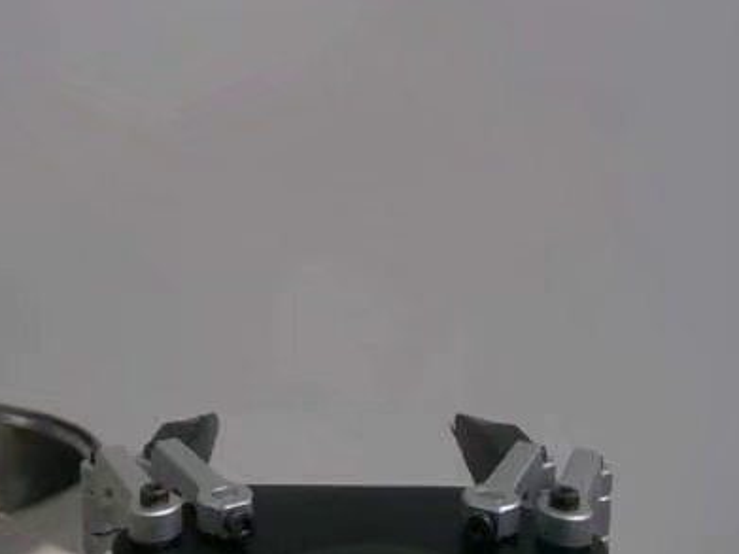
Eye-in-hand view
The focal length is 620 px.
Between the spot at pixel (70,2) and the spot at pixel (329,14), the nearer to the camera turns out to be the spot at pixel (329,14).
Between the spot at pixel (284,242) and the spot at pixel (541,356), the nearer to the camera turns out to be the spot at pixel (541,356).
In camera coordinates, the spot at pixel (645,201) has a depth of 17.7 inches.
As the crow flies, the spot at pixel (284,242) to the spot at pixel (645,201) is 11.4 inches.
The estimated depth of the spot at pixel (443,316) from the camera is 19.6 inches.
